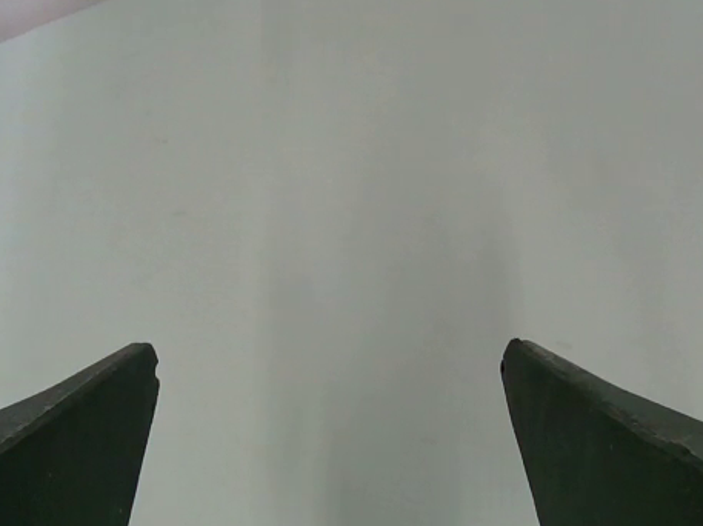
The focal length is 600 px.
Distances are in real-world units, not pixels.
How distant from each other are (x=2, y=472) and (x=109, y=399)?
0.038 metres

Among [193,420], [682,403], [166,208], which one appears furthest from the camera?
[166,208]

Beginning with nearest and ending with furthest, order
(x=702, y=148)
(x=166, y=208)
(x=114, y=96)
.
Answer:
1. (x=702, y=148)
2. (x=166, y=208)
3. (x=114, y=96)

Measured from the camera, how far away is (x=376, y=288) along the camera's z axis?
1.291ft

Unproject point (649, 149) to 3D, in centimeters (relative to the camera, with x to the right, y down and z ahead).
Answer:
(17.7, -6.7, 36.3)

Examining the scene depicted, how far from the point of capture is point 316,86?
469 millimetres

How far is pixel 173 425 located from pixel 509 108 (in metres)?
0.314

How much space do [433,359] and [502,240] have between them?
85 mm

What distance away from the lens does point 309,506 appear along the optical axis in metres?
0.358

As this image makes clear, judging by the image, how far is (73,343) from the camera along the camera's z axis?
467mm

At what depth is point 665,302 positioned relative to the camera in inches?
13.04

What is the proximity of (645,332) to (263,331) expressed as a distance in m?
0.235

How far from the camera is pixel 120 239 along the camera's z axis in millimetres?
488

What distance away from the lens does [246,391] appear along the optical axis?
39.9 cm

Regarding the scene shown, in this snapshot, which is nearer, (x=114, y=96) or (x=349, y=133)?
(x=349, y=133)

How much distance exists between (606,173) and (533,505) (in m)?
0.198

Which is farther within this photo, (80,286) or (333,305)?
(80,286)

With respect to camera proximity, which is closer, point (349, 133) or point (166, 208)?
point (349, 133)

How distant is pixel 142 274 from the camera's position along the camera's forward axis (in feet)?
1.530

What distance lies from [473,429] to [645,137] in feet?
0.665

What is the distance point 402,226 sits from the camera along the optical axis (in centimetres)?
40.2

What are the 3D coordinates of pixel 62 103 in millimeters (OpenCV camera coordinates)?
(-279, -153, 574)

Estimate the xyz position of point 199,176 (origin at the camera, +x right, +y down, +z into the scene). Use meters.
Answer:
(-0.122, -0.069, 0.481)
